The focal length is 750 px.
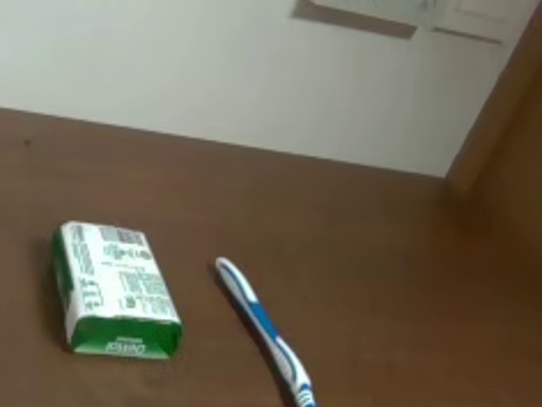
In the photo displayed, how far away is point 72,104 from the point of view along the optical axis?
0.62 meters

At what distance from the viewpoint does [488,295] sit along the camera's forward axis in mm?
620

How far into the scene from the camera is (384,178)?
773 mm

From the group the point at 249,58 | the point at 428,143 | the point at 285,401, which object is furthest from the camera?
the point at 428,143

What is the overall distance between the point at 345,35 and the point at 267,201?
0.18 metres

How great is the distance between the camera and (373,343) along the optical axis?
493mm

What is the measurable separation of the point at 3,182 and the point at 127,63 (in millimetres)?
180

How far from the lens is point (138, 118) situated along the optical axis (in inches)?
25.88

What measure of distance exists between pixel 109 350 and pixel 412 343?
0.717 feet

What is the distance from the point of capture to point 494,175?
2.645ft

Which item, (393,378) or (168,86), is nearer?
(393,378)

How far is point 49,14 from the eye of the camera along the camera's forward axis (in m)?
0.58

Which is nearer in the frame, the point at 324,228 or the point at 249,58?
the point at 324,228

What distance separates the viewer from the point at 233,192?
2.028 feet

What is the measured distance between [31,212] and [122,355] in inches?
5.54

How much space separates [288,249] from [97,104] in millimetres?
213

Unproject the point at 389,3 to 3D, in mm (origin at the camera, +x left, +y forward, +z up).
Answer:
(-98, 678, 173)

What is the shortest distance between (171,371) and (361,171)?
417mm

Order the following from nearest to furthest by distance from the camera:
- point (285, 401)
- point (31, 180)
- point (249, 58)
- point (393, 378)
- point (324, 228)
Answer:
point (285, 401) < point (393, 378) < point (31, 180) < point (324, 228) < point (249, 58)

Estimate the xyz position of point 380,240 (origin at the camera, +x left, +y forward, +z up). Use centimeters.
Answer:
(-8.4, 63.5, -2.9)

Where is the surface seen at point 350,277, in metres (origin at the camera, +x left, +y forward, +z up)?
(-0.053, 0.561, -0.053)

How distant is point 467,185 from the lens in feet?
2.71

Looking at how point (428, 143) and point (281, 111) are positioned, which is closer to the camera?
point (281, 111)
